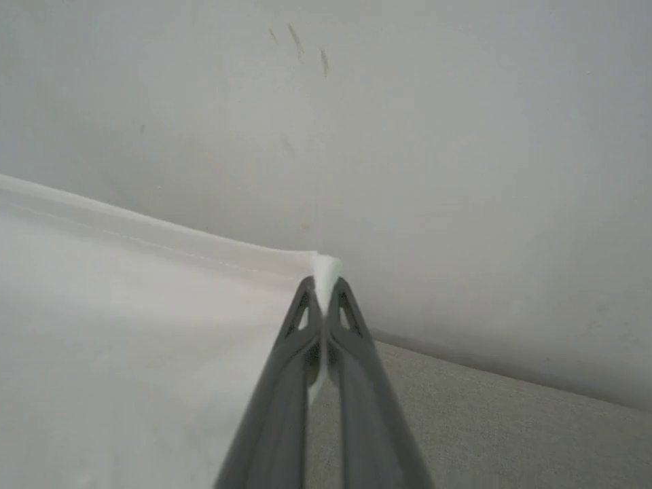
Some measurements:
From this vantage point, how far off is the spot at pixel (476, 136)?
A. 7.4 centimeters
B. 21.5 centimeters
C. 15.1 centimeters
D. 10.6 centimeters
B.
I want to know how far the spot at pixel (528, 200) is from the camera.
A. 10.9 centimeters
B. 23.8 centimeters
B.
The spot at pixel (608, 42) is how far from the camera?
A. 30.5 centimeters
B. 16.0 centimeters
B.
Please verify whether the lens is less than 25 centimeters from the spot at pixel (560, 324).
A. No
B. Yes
A.
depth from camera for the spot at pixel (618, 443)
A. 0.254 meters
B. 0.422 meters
A.
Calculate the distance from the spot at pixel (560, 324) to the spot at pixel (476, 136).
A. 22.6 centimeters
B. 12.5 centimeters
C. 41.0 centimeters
A.
